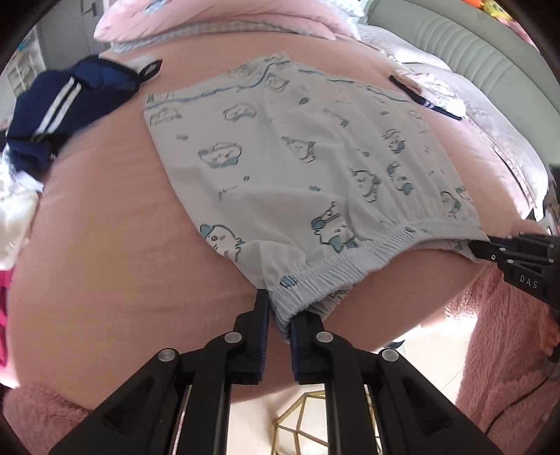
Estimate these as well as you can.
Where along the depth axis is the spot at (327, 157), counting from the camera in millimetres? Answer in a sentence.
It's 178 millimeters away.
I'm trying to figure out if the spot at (377, 201) or the spot at (330, 362) is closer to the camera. Which? Answer in a sentence.
The spot at (330, 362) is in front.
What distance separates the spot at (120, 174) from the camera in millimetres? Tell me briefly.
About 164 millimeters from the camera.
What's the distance from my viewpoint to the spot at (234, 146) in millimetres? Tell me briefly.
Roughly 180 millimeters from the viewpoint.
How far apart, point to point, are the spot at (330, 362) and the spot at (424, 169) in millimetres? Tell me briefly.
Best guess: 229 millimeters.
Roughly how far is the spot at (327, 157) from the spot at (419, 202) in the actual scene in millimetres? Tell me briefly.
Approximately 99 millimeters.
How far into the scene is the spot at (424, 169), counting from the camera in millimetres? Tell me briefly.
Maybe 191 millimeters.
